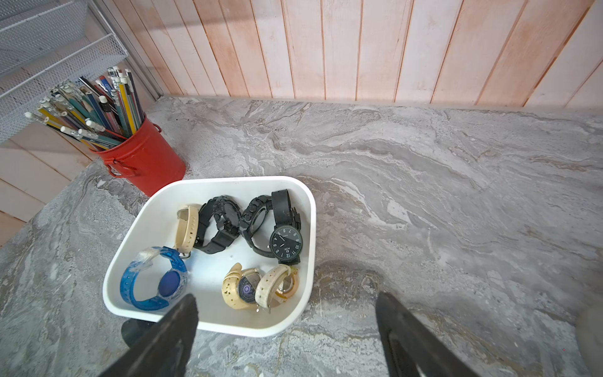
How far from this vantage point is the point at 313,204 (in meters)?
0.243

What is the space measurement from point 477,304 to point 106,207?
0.605 meters

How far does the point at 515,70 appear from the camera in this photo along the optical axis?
31.8cm

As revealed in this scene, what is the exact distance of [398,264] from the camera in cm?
25.2

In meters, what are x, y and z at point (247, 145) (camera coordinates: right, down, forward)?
(-0.087, -0.079, 0.441)

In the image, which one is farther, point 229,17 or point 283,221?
point 229,17

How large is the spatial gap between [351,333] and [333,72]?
421 millimetres

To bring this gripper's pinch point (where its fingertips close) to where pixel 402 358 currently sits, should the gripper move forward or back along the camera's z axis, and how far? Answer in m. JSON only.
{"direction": "back", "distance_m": 0.018}

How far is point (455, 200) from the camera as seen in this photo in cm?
28.0

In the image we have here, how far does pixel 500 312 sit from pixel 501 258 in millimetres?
55

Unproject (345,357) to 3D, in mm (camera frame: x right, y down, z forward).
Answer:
(58, 163, 215)

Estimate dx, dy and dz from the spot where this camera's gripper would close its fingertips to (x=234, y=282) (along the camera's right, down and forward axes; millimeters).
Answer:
(-56, 41, 120)

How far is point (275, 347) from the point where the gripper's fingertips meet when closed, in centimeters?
18.1

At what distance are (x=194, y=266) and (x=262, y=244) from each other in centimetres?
10.4

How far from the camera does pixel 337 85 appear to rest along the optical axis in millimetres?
449

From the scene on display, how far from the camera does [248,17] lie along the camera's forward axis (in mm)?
427

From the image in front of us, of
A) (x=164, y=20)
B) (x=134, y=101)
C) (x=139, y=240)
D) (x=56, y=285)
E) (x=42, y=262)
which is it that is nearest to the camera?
(x=139, y=240)

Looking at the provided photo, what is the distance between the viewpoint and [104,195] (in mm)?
448

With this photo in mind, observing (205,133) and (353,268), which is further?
(205,133)

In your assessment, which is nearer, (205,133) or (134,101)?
(134,101)

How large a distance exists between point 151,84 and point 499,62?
820 mm

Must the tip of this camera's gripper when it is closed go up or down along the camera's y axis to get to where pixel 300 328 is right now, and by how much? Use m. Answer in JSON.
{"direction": "down", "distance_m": 0.099}

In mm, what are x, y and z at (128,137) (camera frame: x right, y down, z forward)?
(-252, -71, 331)

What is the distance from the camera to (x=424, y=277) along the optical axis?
23.9cm

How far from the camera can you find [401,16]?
332mm

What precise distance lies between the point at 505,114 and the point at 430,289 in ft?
1.029

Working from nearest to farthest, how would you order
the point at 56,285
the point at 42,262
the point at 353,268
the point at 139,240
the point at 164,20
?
the point at 353,268 → the point at 139,240 → the point at 56,285 → the point at 42,262 → the point at 164,20
